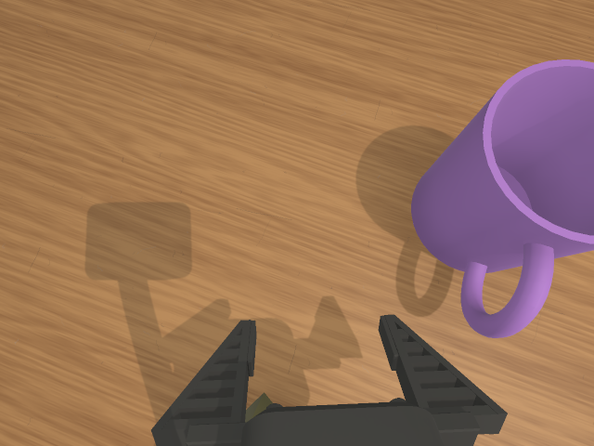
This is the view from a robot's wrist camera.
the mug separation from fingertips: 15 cm
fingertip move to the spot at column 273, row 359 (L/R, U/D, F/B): left by 2 cm, then down by 5 cm, then forward by 3 cm
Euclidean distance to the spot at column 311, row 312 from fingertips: 5 cm
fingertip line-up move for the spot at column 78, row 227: left by 14 cm, then up by 0 cm
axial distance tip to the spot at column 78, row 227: 8 cm
